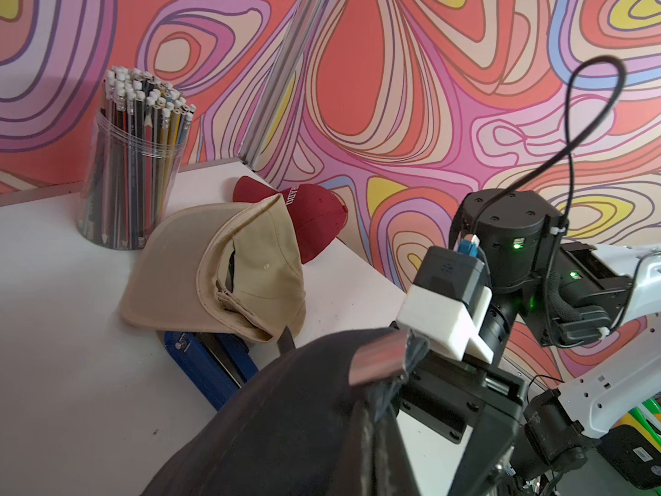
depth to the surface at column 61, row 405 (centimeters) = 28.9
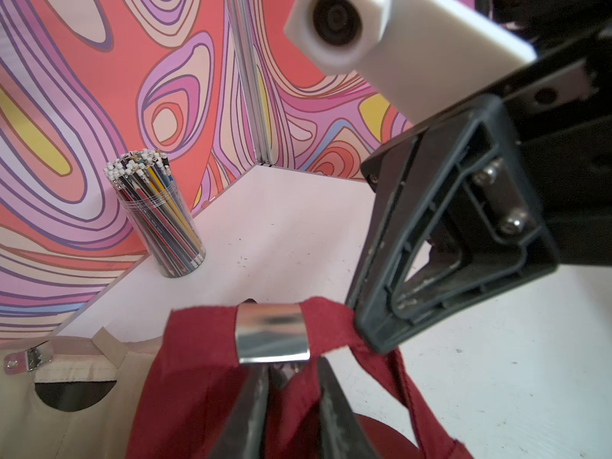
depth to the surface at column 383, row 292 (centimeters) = 8.9
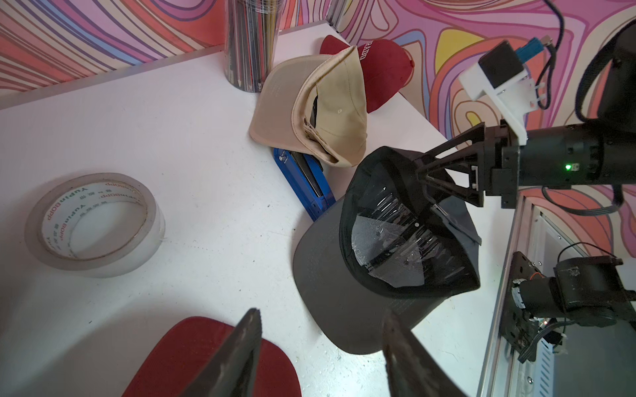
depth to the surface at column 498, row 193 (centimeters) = 24.5
